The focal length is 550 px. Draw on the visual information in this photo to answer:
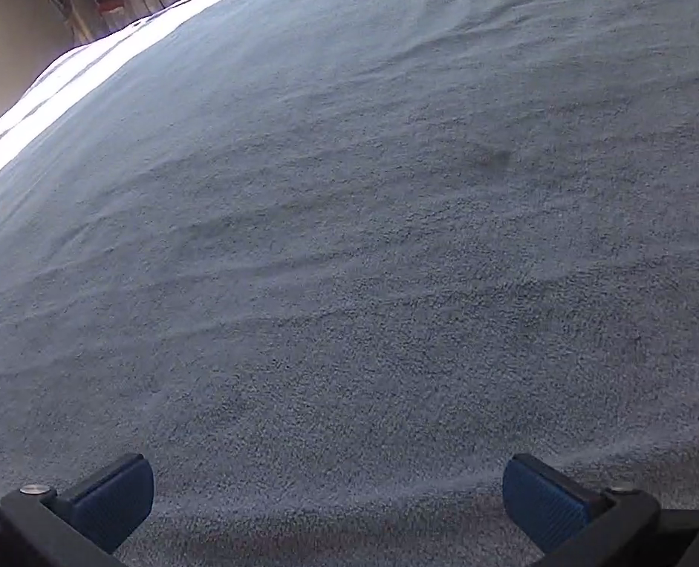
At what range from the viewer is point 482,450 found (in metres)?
0.208

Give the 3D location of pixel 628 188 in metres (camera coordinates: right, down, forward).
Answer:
(0.160, -0.057, 0.285)

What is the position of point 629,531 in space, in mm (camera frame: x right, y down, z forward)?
(43, 37, 71)

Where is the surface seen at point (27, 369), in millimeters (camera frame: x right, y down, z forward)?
(-243, 61, 363)

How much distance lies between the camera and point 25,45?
210.7 cm

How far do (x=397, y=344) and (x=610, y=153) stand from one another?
18.5 cm

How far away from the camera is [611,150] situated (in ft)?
1.030

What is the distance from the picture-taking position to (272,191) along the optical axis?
41.5cm

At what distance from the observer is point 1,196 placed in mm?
752

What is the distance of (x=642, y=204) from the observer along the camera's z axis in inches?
10.68

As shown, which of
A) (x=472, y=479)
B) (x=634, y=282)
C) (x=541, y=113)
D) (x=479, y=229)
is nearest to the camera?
(x=472, y=479)

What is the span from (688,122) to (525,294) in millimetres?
188

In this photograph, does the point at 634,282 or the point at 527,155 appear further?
the point at 527,155

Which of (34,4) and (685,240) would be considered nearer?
(685,240)

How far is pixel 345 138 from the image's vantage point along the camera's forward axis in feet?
1.430

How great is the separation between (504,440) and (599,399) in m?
0.043

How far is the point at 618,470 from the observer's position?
0.178 metres

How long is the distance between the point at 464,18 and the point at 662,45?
24.2cm

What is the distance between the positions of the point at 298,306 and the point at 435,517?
0.494 feet

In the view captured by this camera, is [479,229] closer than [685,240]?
No

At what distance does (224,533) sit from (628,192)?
0.898ft

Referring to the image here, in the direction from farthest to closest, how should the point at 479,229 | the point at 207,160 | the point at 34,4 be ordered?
the point at 34,4 → the point at 207,160 → the point at 479,229

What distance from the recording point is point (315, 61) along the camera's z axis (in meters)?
0.603
